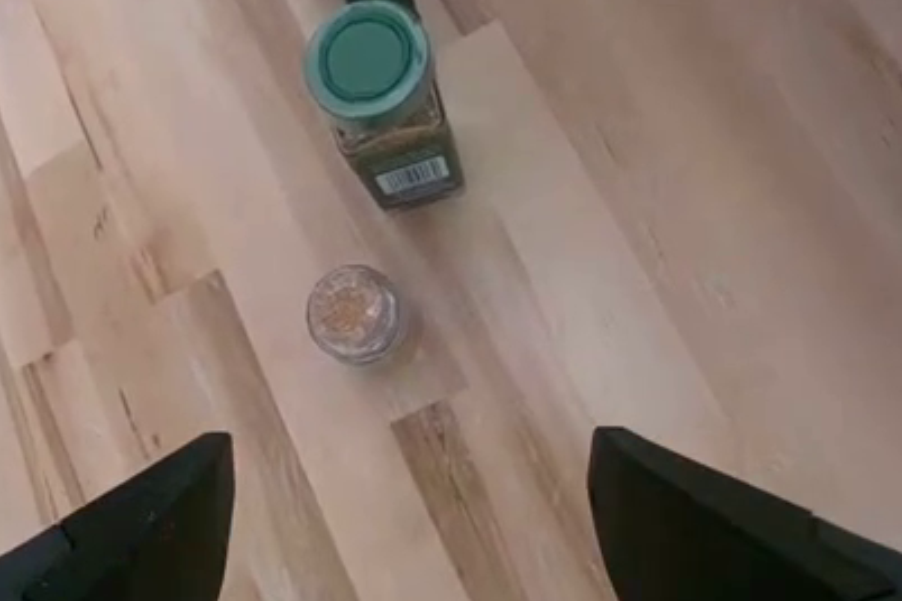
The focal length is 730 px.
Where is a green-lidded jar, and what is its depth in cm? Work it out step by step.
Position in the image: (371, 52)
Opposite edges: (331, 117), (438, 90)
Size in the image = √((438 − 331)² + (117 − 90)²) = 110 px
Real size ≈ 3.9 cm
Distance = focal length × real size / size in the image = 730 × 3.9 / 110 = 25.9 cm
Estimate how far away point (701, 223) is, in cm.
32.1
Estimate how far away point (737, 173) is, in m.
0.32
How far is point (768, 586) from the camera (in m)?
0.07
